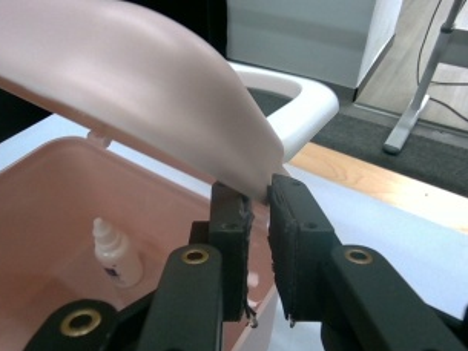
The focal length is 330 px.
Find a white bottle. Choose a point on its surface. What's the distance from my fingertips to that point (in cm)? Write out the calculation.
Where the fingertips would meet: pixel (254, 203), depth ≈ 11.2 cm
White bottle: pixel (117, 255), depth ≈ 28.6 cm
Ahead = object depth − fingertip depth = 28.6 − 11.2 = 17.4 cm
Right of the fingertips ≈ -10.4 cm
Down from the fingertips ≈ 5.5 cm
Distance = √(ahead² + right² + down²) = √(17.4² + (-10.4)² + 5.5²) = 21.0 cm
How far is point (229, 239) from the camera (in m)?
0.08
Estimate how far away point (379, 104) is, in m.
1.62
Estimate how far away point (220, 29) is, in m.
1.70
